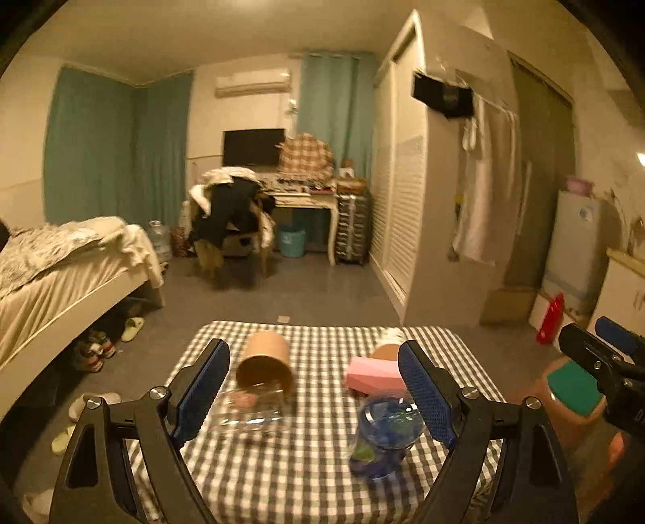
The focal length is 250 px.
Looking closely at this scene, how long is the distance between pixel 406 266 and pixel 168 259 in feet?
7.79

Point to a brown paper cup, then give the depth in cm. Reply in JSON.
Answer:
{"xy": [267, 363], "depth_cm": 33.2}

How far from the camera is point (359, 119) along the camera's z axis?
231.0 centimetres

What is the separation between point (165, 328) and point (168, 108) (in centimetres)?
292.1

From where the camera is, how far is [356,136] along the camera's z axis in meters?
2.39

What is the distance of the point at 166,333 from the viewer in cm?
124.6

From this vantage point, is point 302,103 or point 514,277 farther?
point 302,103

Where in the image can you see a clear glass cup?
[251, 412]

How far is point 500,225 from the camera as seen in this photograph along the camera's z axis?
1154 millimetres

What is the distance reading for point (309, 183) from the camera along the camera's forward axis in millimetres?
2380

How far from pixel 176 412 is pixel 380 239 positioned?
2282 mm

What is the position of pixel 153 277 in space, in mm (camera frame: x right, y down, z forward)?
(-1037, 15, 1363)

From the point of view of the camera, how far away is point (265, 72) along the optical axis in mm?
2078

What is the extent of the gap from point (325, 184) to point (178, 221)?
6.431ft

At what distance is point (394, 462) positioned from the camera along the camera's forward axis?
20.0 centimetres

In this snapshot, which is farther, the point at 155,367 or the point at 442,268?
the point at 442,268

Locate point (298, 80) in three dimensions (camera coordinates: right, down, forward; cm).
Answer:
(-17.8, -223.2, 219.9)

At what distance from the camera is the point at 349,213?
2.30m

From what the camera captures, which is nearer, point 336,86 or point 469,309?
point 469,309
